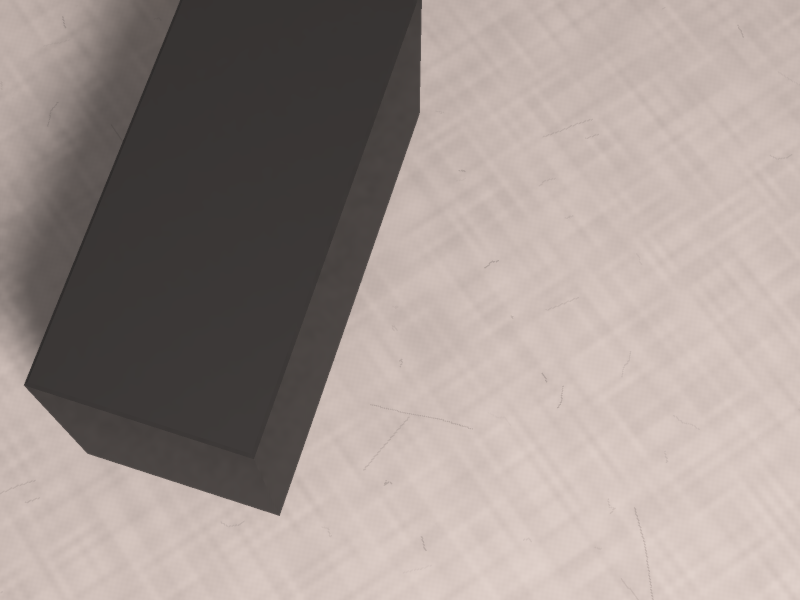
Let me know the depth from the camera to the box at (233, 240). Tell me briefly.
13.7 inches, roughly.
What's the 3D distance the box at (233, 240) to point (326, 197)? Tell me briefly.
~0.9 inches
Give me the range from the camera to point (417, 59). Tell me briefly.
Roughly 15.6 inches.
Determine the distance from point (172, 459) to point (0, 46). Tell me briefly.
About 5.6 inches, straight-line.
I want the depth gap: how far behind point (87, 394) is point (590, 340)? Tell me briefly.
Roughly 3.1 inches.
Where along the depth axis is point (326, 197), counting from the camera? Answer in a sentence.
It's roughly 13.8 inches from the lens.
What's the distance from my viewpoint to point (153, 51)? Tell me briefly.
Depth: 17.4 inches.
